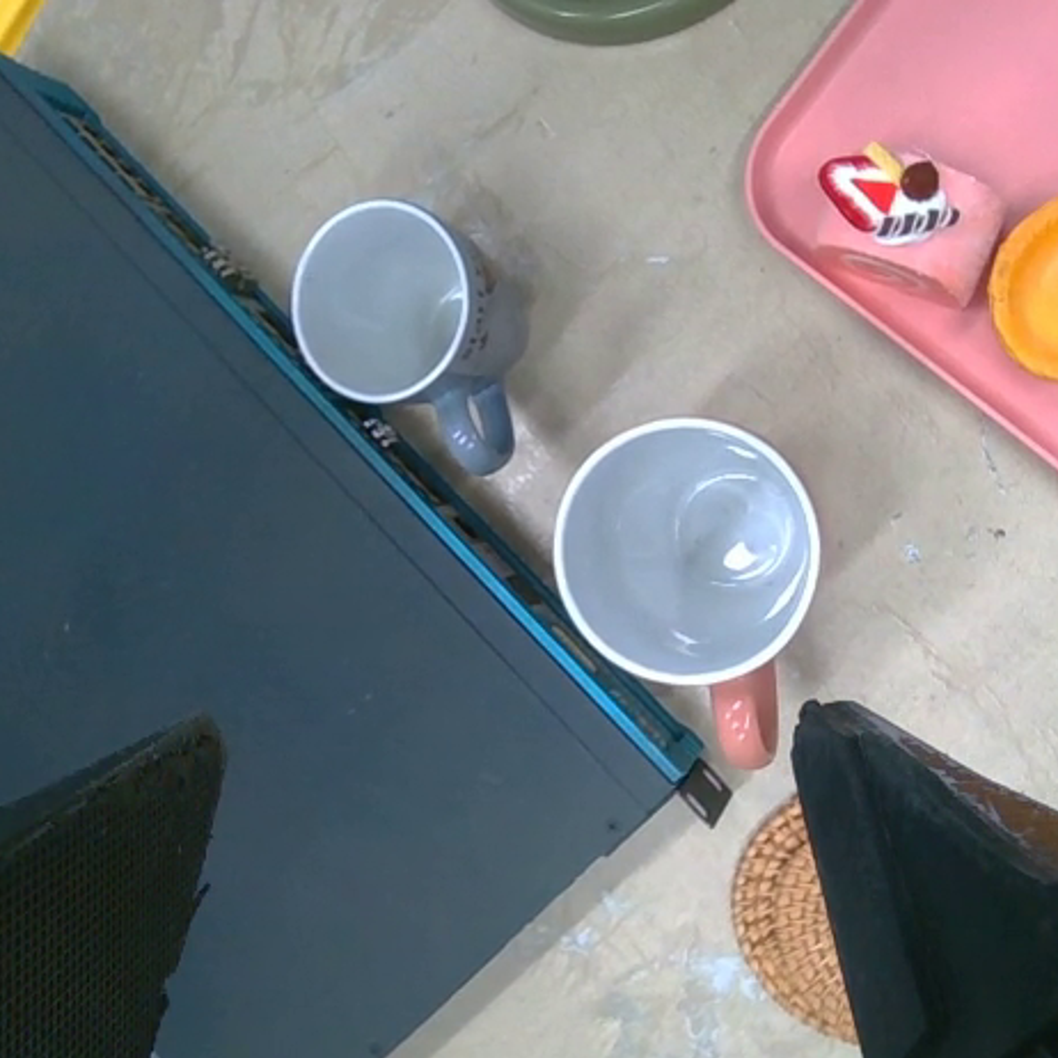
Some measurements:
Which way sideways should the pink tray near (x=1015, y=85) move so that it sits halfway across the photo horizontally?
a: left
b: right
a
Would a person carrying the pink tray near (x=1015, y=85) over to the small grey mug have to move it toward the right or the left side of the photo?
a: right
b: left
b
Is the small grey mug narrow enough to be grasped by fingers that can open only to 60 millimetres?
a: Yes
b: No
b
